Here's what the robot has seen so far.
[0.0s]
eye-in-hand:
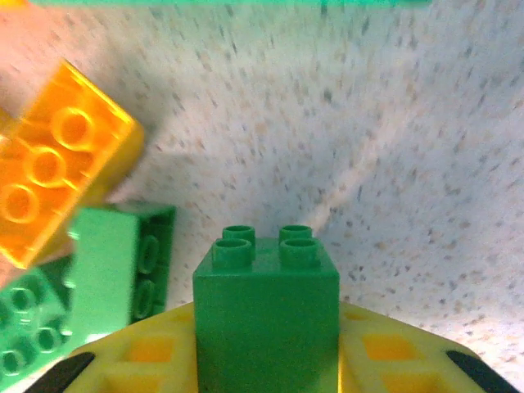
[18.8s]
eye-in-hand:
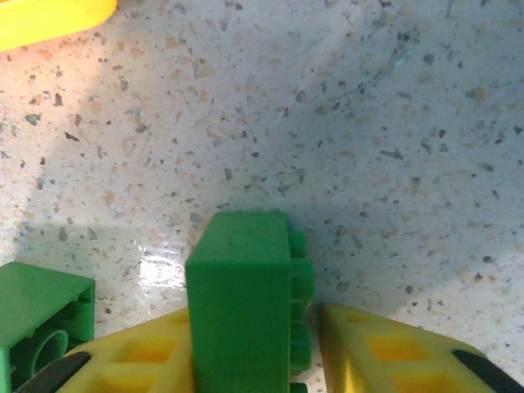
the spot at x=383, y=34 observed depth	2.9in
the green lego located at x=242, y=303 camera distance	2.3in
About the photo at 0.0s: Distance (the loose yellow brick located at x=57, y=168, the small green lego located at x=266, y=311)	3.4in
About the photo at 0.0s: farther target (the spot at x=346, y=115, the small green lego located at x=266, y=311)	the spot at x=346, y=115
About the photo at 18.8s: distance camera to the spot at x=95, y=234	3.7in
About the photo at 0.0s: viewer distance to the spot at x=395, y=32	4.5in
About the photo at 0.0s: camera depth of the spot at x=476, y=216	4.5in
